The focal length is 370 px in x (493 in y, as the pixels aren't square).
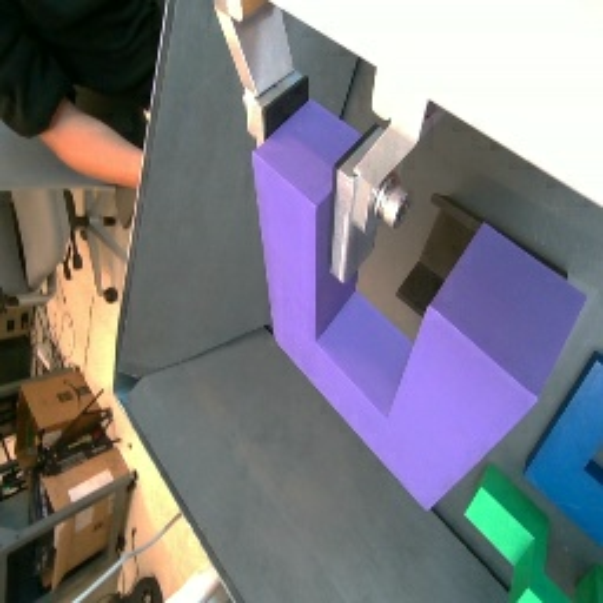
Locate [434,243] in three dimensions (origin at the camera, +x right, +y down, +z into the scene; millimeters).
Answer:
(146, -45, 384)

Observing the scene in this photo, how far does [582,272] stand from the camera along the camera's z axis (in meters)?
0.317

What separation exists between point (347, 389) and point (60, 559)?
2398 millimetres

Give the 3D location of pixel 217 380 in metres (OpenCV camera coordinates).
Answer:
(-0.109, 0.084, 0.521)

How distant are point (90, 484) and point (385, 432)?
2.321m

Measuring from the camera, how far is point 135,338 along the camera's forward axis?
0.522m

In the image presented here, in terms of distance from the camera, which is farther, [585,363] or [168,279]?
[168,279]

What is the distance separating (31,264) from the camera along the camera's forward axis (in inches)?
66.57

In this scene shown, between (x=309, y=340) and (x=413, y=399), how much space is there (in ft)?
0.184

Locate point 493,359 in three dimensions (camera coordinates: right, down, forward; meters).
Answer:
(0.049, 0.011, 0.090)

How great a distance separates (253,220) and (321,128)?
0.351m

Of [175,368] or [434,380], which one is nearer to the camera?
[434,380]

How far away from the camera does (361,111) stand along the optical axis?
426mm

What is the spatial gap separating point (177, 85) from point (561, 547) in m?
0.532

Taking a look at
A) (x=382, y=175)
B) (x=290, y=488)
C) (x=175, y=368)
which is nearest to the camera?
(x=382, y=175)

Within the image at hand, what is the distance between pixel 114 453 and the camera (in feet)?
7.279

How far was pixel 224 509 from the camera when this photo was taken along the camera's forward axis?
0.448 meters

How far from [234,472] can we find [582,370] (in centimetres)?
37.9

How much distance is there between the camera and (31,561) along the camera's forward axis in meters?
2.050

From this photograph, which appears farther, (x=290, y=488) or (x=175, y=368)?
(x=175, y=368)

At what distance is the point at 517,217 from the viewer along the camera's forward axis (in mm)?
343

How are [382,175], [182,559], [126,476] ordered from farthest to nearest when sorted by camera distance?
[126,476] → [182,559] → [382,175]

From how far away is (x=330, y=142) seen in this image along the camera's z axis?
12.6cm
